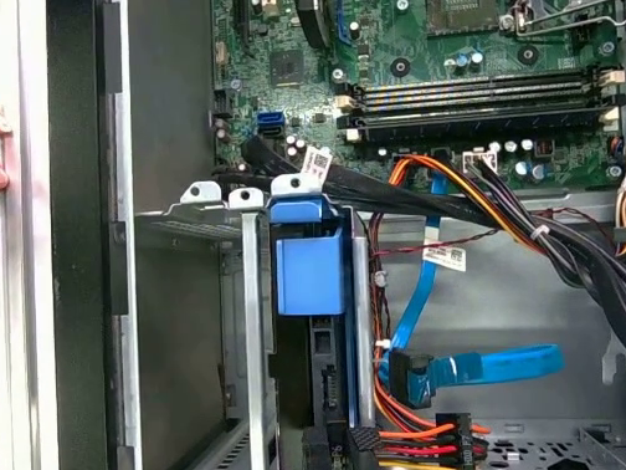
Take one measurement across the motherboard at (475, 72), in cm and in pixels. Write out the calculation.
Real size: about 23.8 cm
Endpoints: (215, 72), (621, 72)
Apparent size = 621 - 215 = 406 px
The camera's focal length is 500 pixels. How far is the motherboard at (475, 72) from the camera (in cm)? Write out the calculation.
Depth = focal length * real size / apparent size = 500 * 23.8 / 406 = 29.3 cm
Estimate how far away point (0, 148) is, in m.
0.369
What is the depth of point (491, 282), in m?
0.310
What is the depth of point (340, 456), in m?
0.156
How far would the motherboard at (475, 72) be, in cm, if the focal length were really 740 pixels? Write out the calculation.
Depth = focal length * real size / apparent size = 740 * 23.8 / 406 = 43.4 cm
